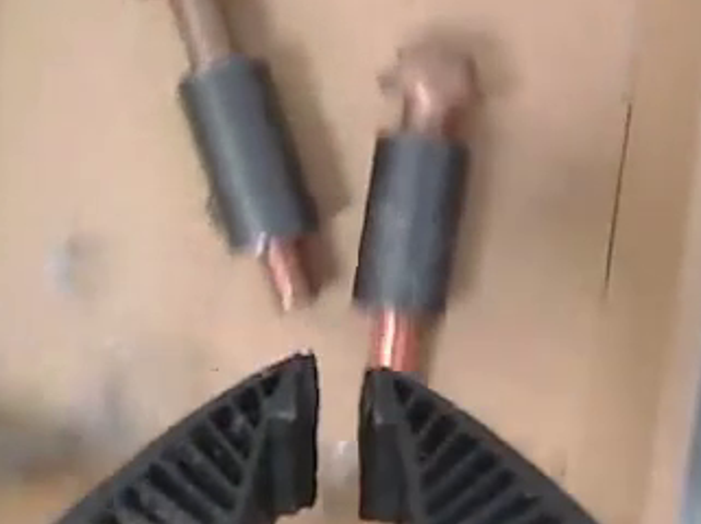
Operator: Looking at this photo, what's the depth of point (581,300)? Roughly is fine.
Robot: around 19 cm
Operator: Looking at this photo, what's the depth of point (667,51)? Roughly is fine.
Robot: around 17 cm
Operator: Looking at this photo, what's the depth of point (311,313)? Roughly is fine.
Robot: around 19 cm
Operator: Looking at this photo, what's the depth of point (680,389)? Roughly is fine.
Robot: around 15 cm
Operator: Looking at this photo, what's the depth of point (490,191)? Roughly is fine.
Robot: around 19 cm
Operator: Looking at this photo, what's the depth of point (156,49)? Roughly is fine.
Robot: around 19 cm
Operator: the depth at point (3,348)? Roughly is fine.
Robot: around 20 cm
